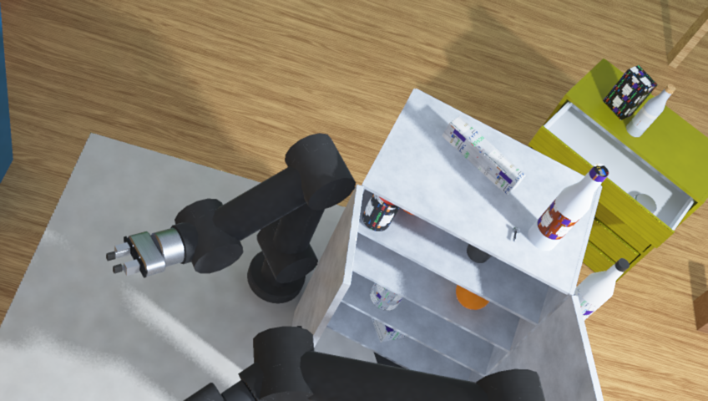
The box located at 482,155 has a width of 0.2 ft.
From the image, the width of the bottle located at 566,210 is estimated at 0.2 ft.
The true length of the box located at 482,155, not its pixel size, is 0.6 ft.
